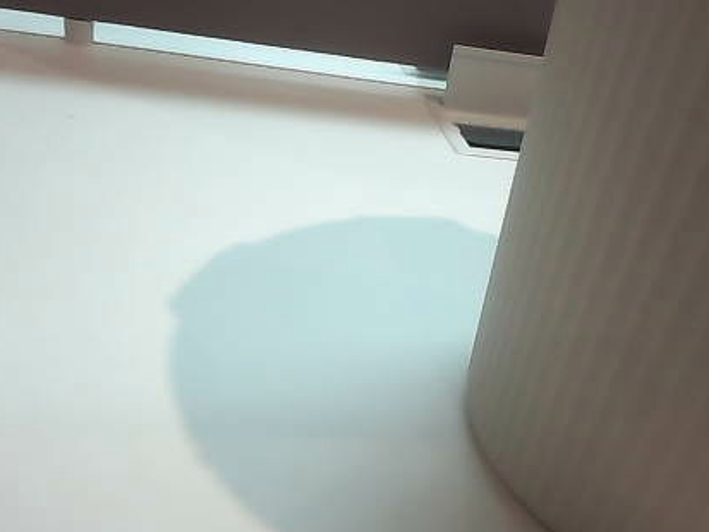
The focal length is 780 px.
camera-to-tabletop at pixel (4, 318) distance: 0.35 m
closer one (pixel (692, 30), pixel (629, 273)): pixel (692, 30)
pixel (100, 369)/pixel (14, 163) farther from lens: pixel (14, 163)
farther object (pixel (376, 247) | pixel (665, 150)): pixel (376, 247)
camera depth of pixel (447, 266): 0.47 m
